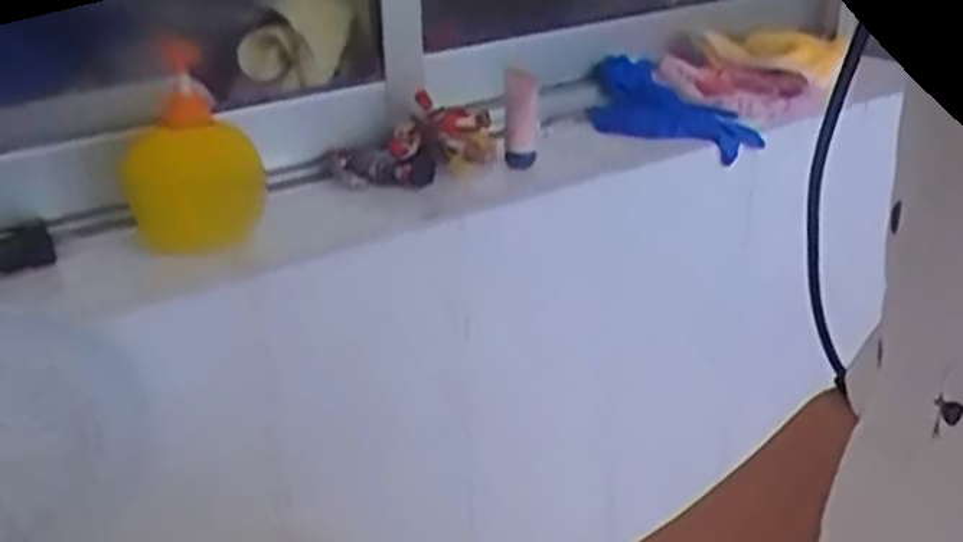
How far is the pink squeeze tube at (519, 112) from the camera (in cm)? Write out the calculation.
Endpoints: (521, 69), (521, 169)
Actual size ≈ 9.9 cm
Size in pixels = 169 − 69 = 100 px
Focal length ≈ 1000 px
Distance from the camera = focal length × actual size / size in pixels = 1000 × 9.9 / 100 = 99.0 cm
